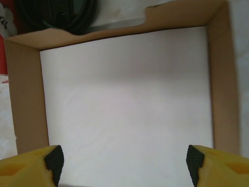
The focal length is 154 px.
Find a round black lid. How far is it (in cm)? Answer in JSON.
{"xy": [72, 17], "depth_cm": 18.1}
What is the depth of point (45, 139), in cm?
21.1
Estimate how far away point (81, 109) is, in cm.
20.4
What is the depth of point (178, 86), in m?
0.178
